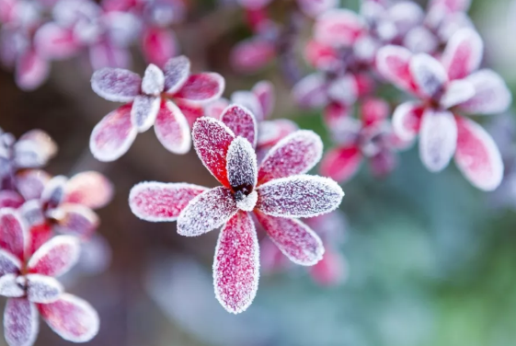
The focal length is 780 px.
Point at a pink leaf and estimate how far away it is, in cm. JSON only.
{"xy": [236, 264], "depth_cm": 14.6}
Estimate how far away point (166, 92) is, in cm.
16.0
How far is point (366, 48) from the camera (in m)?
0.191
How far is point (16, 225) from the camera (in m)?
0.159
